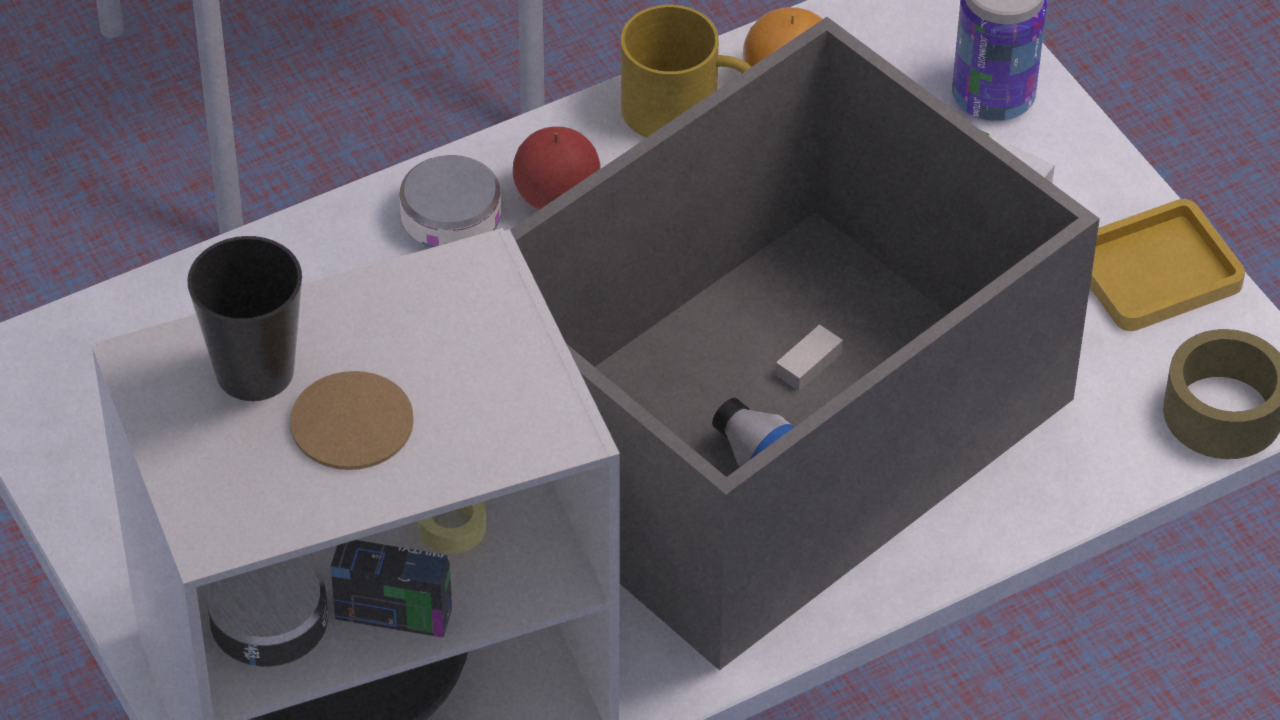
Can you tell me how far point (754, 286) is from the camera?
3218mm

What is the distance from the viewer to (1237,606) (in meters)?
4.080

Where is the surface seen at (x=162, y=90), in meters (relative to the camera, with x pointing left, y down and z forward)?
(0.566, -0.319, 4.560)

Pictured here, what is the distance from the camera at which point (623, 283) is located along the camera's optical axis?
3.114 meters

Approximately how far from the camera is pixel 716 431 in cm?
311.7

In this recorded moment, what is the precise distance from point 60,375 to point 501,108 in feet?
4.778

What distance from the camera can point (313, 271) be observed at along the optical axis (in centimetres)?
323.0

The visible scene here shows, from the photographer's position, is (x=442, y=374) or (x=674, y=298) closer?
(x=442, y=374)

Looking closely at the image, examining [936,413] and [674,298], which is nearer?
[936,413]

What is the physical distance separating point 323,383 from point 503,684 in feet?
1.184

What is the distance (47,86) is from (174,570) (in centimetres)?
203.5

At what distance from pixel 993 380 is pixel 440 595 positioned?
527mm

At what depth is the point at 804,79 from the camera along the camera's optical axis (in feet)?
10.262

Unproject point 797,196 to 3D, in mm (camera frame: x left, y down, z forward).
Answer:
(-132, -137, 3235)

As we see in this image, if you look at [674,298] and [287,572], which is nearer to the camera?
[287,572]

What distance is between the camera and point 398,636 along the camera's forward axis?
2.770m

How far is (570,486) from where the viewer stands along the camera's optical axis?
9.206 ft
